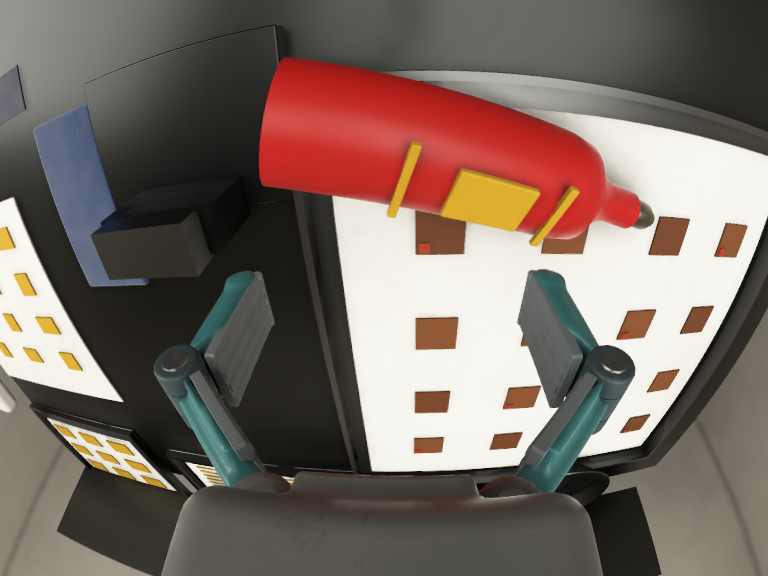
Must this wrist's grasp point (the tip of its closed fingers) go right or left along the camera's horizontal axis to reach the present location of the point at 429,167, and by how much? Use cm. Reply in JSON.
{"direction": "right", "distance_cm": 2.4}

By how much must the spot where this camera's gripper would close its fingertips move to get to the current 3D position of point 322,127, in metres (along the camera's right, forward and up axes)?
(-0.039, 0.060, 0.094)

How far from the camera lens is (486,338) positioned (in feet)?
1.40

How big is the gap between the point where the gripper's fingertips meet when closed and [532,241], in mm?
171

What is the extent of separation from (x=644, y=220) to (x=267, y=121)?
323 mm

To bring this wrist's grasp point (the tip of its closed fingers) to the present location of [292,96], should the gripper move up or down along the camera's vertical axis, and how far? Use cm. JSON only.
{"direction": "up", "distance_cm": 11.2}

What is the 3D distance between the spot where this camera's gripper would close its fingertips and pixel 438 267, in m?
0.24

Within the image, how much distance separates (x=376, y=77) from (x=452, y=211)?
0.10 m

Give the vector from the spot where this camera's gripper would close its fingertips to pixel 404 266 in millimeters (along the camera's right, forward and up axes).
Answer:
(17, 238, 25)

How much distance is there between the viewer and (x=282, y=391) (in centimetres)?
53.0

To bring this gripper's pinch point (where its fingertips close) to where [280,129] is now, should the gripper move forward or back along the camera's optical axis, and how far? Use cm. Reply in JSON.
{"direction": "forward", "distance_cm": 5.8}

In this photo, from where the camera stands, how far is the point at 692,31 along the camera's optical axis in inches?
8.50

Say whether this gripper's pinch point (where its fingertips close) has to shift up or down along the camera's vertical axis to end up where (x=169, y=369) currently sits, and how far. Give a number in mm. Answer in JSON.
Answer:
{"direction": "down", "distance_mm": 19}

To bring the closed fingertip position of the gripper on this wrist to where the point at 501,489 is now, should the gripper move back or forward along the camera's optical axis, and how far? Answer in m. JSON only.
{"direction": "back", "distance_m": 0.074}

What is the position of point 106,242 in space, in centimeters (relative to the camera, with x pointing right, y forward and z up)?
(-22.6, 24.3, 3.7)

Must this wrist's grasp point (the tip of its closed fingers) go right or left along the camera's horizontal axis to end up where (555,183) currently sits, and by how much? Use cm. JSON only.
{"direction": "right", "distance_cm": 11.2}

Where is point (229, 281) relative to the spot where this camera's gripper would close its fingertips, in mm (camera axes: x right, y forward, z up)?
(-59, -11, 5)

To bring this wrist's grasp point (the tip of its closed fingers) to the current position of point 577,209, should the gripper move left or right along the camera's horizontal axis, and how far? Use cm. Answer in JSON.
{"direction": "right", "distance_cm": 13.5}

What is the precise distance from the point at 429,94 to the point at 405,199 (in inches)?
2.77

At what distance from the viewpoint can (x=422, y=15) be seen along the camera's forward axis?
0.822ft
